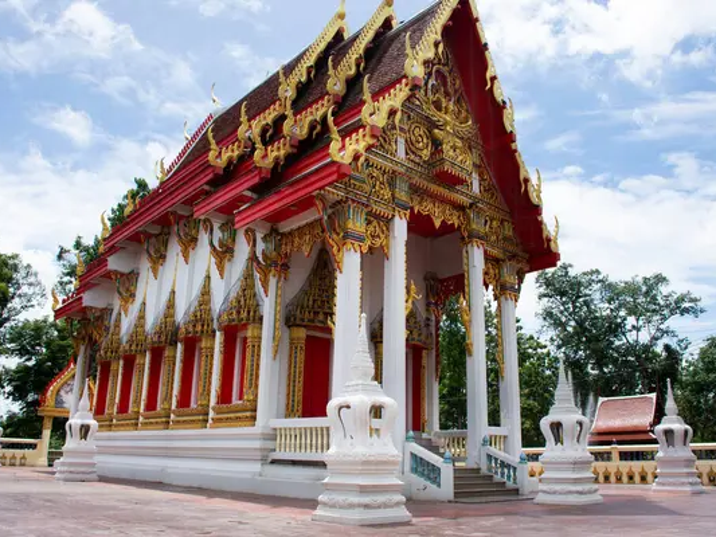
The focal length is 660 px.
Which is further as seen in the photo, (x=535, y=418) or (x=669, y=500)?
(x=535, y=418)

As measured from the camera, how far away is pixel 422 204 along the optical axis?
9.34 m

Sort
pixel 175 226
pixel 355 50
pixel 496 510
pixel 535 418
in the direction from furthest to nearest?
1. pixel 535 418
2. pixel 175 226
3. pixel 355 50
4. pixel 496 510

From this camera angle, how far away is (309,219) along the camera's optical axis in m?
8.71

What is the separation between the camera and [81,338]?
15.8 metres

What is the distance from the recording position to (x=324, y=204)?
26.9 ft

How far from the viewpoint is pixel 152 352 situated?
12.2 metres

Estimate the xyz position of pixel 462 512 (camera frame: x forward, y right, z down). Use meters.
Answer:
(6.56, 1.04, 2.43)

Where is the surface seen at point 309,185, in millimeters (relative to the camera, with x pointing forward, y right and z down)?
(7799, -569, -974)

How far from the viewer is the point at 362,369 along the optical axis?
19.1ft

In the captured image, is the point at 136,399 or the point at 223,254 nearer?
the point at 223,254

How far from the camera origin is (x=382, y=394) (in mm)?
5825

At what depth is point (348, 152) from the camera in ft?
24.9

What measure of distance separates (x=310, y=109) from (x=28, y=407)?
2023cm

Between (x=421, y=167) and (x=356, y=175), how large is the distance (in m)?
1.33

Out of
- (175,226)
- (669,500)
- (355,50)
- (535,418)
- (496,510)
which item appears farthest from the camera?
(535,418)

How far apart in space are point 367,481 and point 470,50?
7.13 m

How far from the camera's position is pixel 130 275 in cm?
1374

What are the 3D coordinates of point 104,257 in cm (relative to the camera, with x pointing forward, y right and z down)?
(1409, -537, -24)

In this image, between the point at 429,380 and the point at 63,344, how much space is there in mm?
18249

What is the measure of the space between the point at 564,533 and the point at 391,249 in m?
4.57

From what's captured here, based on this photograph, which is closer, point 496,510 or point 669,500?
point 496,510

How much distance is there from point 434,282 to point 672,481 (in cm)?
476
